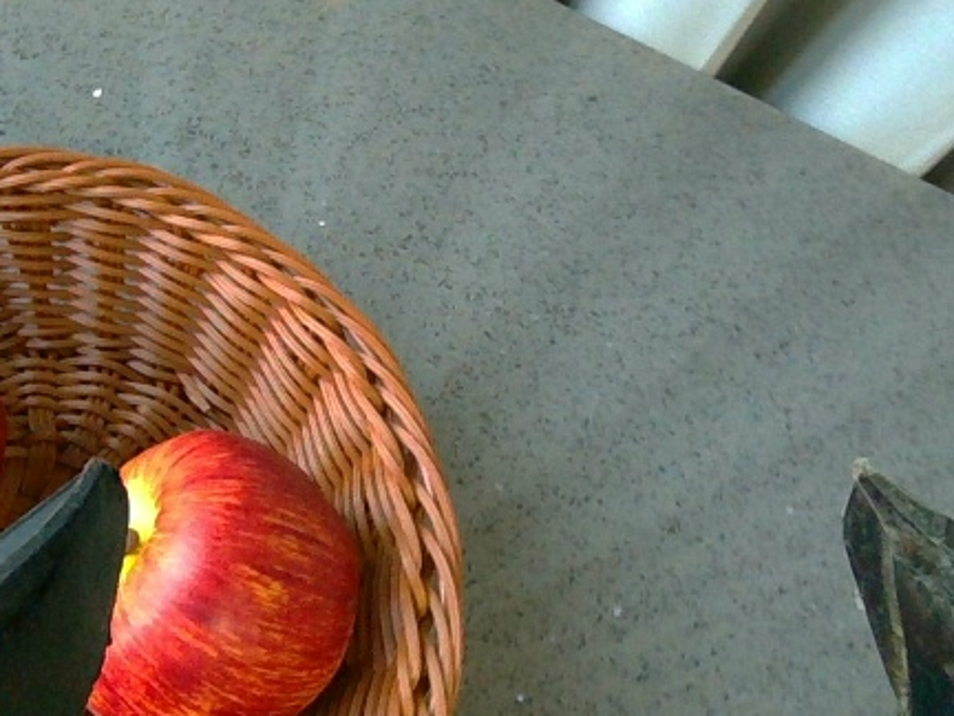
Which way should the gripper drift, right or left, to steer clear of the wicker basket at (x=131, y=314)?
Right.
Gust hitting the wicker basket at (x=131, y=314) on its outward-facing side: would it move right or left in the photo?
Right.
